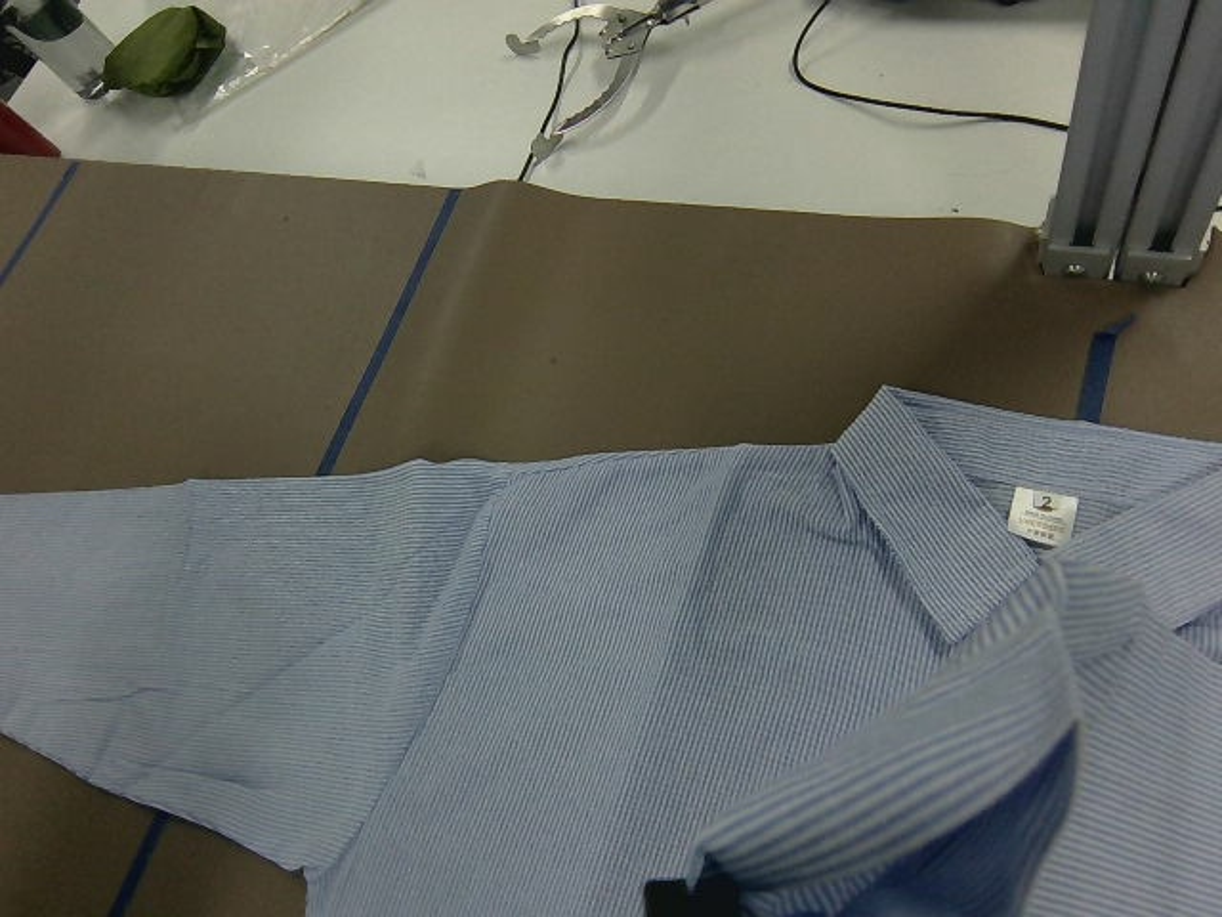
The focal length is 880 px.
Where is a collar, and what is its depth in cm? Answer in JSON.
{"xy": [909, 457], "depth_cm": 41.7}
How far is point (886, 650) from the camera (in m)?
0.389
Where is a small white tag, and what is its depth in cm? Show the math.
Location: (1041, 516)
Edges: (1037, 544), (1047, 491)
Apparent size = √((1047 - 1037)² + (544 - 491)²) = 54 px
Real size ≈ 2.5 cm
Depth = focal length × real size / apparent size = 880 × 2.5 / 54 = 40.7 cm
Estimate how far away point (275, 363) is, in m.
0.585
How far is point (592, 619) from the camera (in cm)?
43.9
